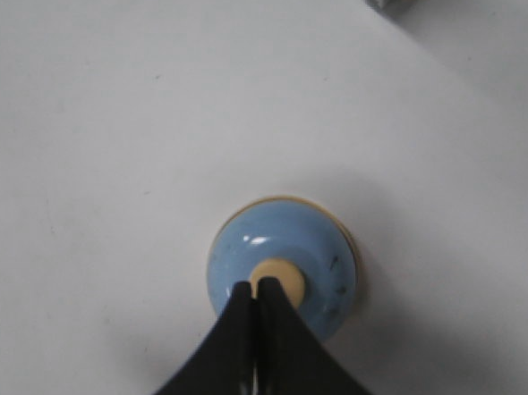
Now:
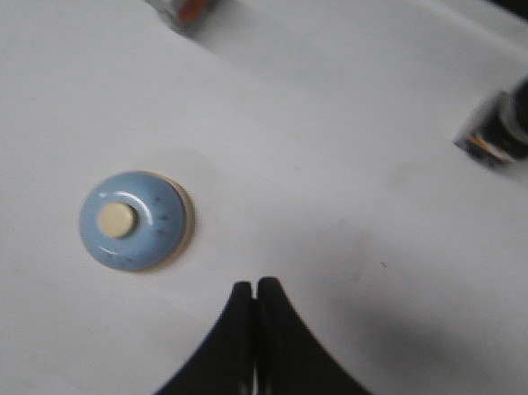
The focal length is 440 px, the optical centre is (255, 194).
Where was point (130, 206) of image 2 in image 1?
[300, 270]
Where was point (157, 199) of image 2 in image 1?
[333, 260]
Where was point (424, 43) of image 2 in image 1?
out of view
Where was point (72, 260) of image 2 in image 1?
[181, 306]
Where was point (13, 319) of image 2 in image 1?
[91, 371]
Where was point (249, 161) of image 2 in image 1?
[452, 214]
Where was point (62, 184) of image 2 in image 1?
[182, 199]
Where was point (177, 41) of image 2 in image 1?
[376, 22]
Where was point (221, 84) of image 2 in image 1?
[430, 95]
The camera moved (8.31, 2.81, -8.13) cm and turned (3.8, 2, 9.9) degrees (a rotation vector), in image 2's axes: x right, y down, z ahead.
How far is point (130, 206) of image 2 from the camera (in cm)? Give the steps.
Match in image 1: (300, 270)
Lens distortion: small
Without the rotation = (300, 270) rotated by (-3.8, -2, -9.9) degrees = (300, 292)
Disparity in x = 300 − 130 = 170 px
Pixels from centre = 300 − 255 = 45 px
Depth = (focal length × move right − pixels from centre × move ahead) ÷ disparity = (440 × 8.31 − 45 × (-8.13)) ÷ 170 = (3656.4 − (-365.85)) ÷ 170 = 4022.25 ÷ 170 = 23.7 cm
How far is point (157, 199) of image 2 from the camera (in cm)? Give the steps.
Match in image 1: (333, 260)
Lens distortion: small
Without the rotation = (333, 260) rotated by (-3.8, -2, -9.9) degrees = (331, 276)
Disparity in x = 331 − 157 = 174 px
Pixels from centre = 331 − 255 = 76 px
Depth = (focal length × move right − pixels from centre × move ahead) ÷ disparity = (440 × 8.31 − 76 × (-8.13)) ÷ 174 = (3656.4 − (-617.88)) ÷ 174 = 4274.28 ÷ 174 = 24.6 cm
